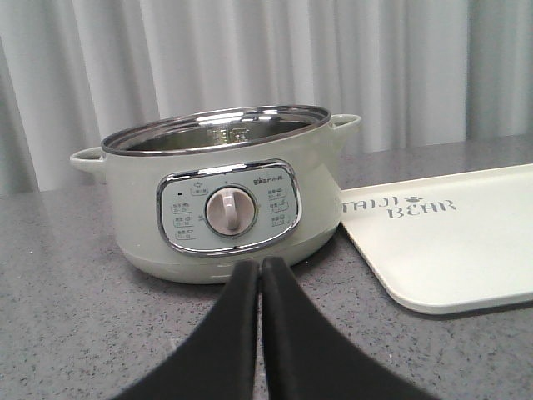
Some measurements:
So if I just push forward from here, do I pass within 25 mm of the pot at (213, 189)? No
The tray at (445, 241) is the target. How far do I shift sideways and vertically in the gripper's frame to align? Right by 18.3 cm / down by 12.5 cm
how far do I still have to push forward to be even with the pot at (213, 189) 19.8 cm
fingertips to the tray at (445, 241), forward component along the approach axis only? 24.4 cm
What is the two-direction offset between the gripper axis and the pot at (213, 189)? Left by 3.0 cm / down by 5.1 cm
